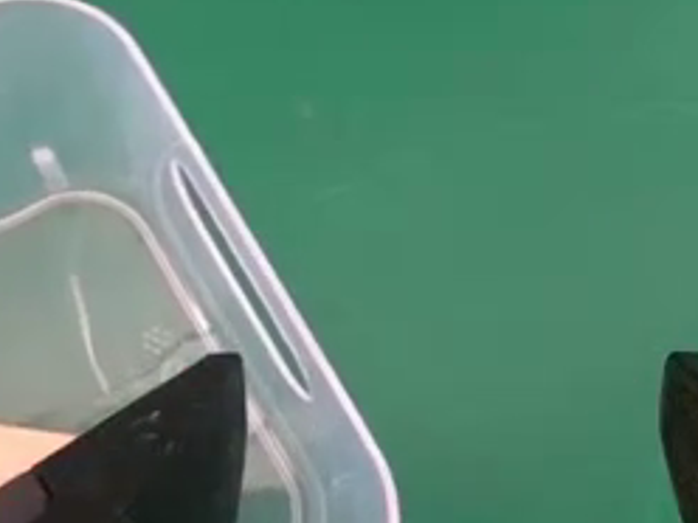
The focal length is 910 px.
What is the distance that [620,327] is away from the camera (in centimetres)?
25.9

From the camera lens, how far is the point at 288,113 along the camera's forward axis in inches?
10.52

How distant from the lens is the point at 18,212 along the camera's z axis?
248 mm

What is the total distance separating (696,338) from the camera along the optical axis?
26.1 centimetres

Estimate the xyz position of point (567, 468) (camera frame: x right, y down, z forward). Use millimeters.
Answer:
(59, 56, 247)

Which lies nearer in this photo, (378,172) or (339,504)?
(339,504)

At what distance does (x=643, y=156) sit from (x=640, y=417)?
0.080 m

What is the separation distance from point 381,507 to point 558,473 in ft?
0.309

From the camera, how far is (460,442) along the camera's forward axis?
0.805ft

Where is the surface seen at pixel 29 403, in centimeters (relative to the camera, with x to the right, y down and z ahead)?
(-8.2, 3.6, 23.6)

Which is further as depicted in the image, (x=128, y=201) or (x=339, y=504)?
(x=128, y=201)

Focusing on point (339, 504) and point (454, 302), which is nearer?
point (339, 504)

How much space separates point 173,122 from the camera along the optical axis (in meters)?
0.180

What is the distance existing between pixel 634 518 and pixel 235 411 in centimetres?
18.0

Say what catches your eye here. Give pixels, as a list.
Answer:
- clear bin (223, 271)

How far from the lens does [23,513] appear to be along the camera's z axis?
0.069m

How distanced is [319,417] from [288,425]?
0.141 ft

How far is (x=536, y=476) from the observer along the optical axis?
0.804 feet
